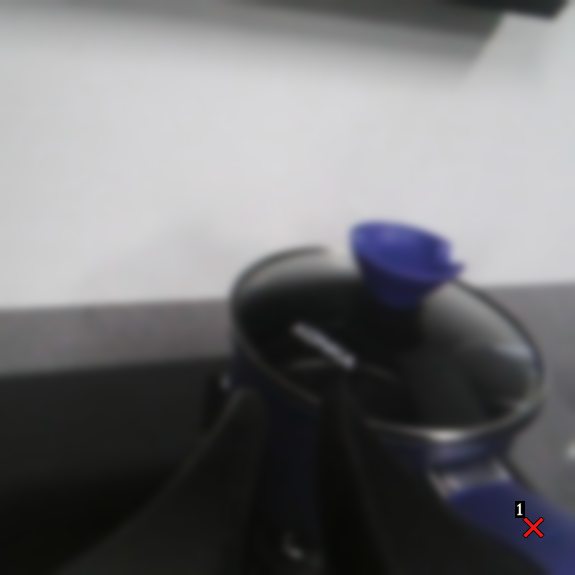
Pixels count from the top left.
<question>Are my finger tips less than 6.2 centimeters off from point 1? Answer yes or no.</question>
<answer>No.</answer>
